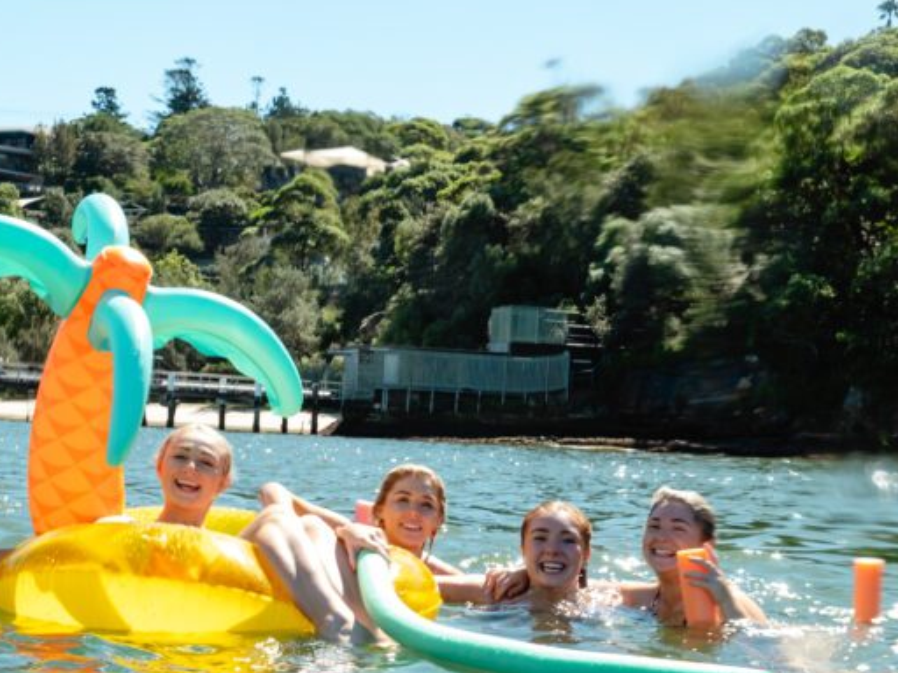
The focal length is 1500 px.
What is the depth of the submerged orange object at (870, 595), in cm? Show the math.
Edge pixels: (868, 557), (868, 625)
Actual span ≈ 31.5 cm
Span in the image = 625 - 557 = 68 px
Depth = focal length × actual span / span in the image = 1500 × 31.5 / 68 = 694.9 cm
